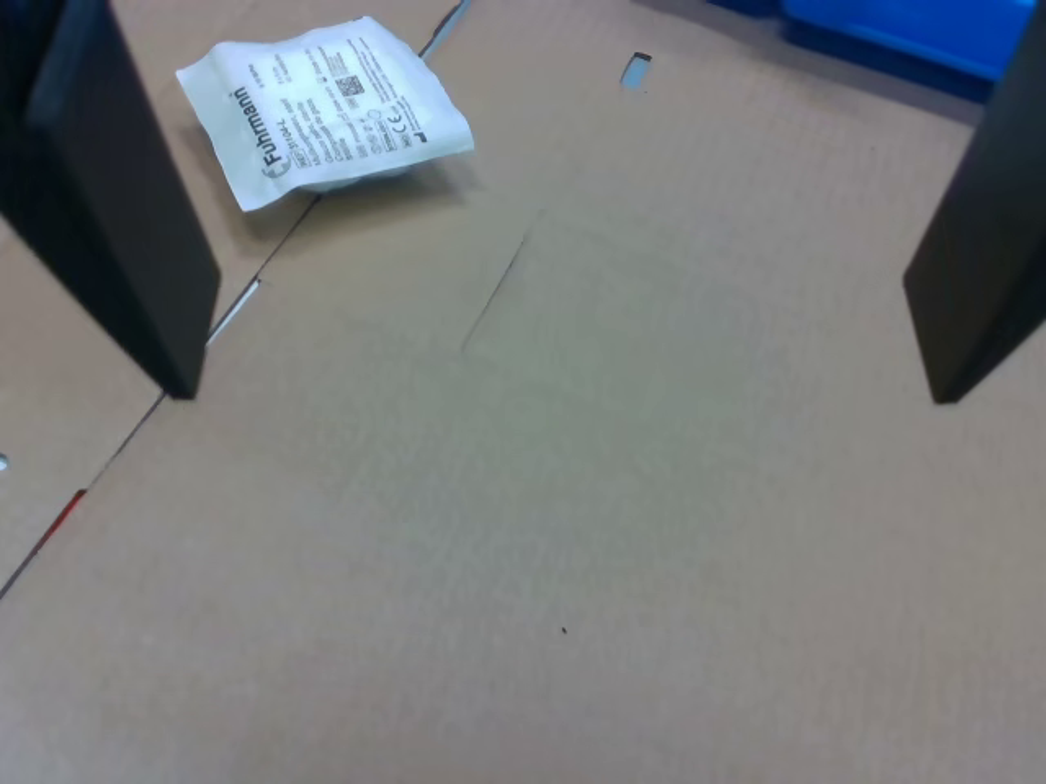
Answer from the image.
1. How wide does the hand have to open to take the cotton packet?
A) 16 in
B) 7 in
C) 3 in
C
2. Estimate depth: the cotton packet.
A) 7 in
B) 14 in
B
